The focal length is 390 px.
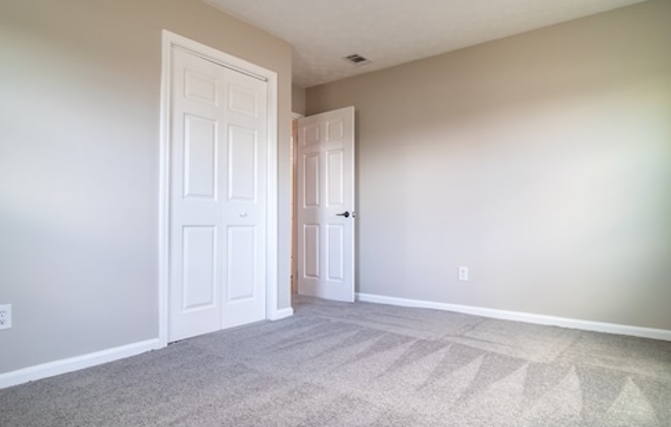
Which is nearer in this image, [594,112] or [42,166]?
[42,166]

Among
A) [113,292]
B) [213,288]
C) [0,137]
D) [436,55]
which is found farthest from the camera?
[436,55]

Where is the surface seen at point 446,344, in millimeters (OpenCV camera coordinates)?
(765, 905, 2624)

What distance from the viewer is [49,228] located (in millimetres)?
2102

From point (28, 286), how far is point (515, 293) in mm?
3427

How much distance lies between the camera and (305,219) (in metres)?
4.53

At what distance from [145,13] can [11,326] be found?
6.64 ft

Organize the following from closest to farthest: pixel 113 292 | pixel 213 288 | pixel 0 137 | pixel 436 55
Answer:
pixel 0 137, pixel 113 292, pixel 213 288, pixel 436 55

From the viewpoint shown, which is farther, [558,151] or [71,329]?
[558,151]

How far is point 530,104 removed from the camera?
10.8 ft

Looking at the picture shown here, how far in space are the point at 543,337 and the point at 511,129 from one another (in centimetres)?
174

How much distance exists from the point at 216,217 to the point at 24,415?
162 cm

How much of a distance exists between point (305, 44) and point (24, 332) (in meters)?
3.00

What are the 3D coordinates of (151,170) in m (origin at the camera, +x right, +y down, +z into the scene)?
(-1.21, -0.28, 2.56)

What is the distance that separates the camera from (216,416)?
1630mm

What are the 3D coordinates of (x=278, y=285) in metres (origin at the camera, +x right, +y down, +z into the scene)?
(-0.50, 0.63, 3.38)

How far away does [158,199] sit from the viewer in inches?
101

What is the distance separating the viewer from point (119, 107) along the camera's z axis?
95.4 inches

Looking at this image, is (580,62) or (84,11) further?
(580,62)

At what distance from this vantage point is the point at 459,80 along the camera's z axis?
3671mm

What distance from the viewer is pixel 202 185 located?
2.89m

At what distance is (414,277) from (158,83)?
110 inches

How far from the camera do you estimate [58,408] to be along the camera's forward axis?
1716mm
